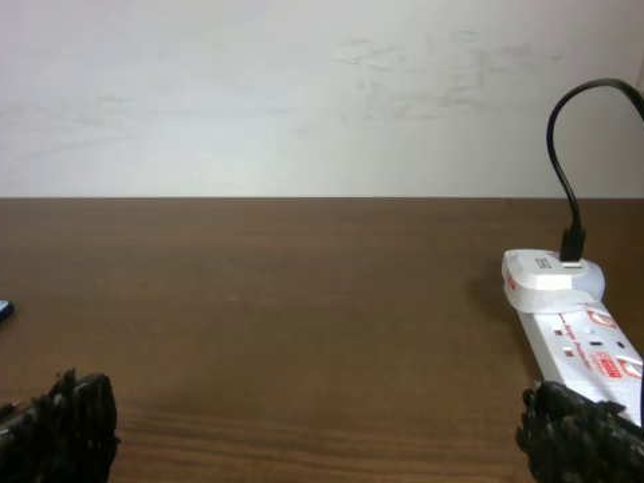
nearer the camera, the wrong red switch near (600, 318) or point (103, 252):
The wrong red switch near (600, 318)
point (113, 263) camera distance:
0.496 m
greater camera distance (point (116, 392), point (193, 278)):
Point (193, 278)
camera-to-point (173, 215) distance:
0.604 m
